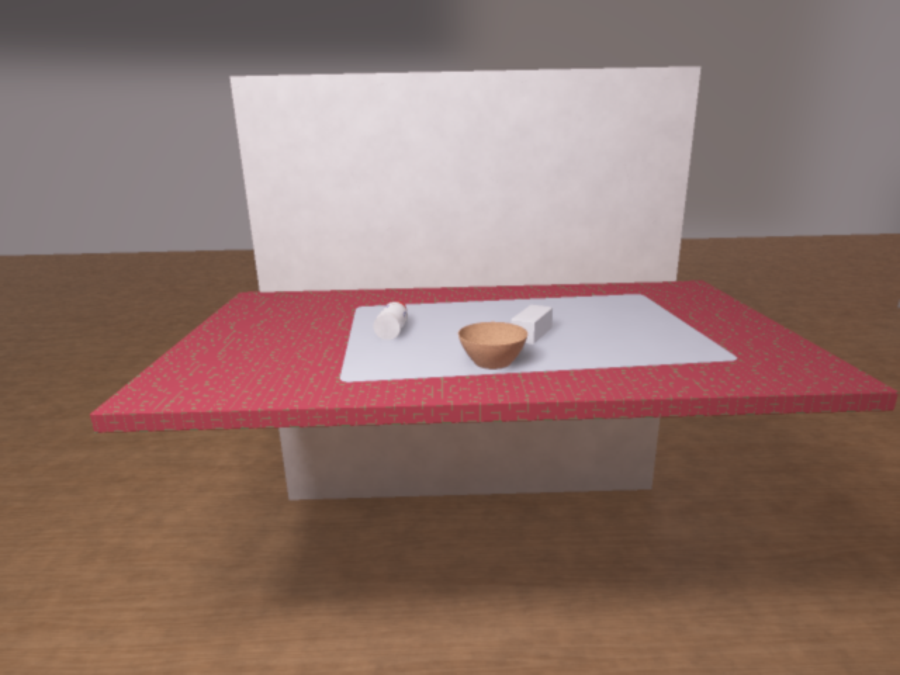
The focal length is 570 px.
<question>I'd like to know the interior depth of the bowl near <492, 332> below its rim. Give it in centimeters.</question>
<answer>4</answer>
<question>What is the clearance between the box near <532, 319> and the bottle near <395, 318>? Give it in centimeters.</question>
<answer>19</answer>
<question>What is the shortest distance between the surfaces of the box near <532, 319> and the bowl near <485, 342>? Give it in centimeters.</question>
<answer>5</answer>
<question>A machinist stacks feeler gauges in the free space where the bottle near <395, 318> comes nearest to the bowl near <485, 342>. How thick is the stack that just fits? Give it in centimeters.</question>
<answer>13</answer>
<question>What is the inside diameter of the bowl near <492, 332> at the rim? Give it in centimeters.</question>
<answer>10</answer>
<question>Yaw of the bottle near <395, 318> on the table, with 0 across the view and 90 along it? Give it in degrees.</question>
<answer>83</answer>
